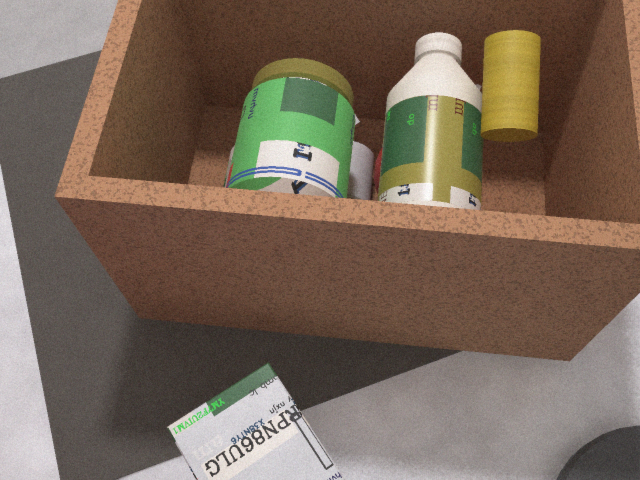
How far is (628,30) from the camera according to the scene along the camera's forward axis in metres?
0.387

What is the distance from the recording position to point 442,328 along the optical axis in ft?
1.471

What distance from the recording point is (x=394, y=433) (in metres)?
0.459

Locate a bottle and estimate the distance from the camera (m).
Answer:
(433, 131), 0.401 m

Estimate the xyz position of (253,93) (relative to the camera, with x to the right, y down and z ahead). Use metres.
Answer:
(-0.040, -0.088, 0.421)

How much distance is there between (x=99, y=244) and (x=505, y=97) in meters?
0.243

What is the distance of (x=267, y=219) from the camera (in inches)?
13.45

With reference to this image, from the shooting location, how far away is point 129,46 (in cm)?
39.1

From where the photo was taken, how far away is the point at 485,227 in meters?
0.334

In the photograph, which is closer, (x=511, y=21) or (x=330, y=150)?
(x=330, y=150)

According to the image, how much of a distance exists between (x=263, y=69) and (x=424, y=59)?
10.1 centimetres

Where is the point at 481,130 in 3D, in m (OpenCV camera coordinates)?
(0.095, -0.064, 0.411)

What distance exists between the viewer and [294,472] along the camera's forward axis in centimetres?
35.3

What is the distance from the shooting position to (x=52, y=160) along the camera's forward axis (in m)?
0.558

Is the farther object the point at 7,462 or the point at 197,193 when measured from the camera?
the point at 7,462

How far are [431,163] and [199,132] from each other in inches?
9.36

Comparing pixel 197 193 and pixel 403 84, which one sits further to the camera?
pixel 403 84

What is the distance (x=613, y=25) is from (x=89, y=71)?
0.414 metres
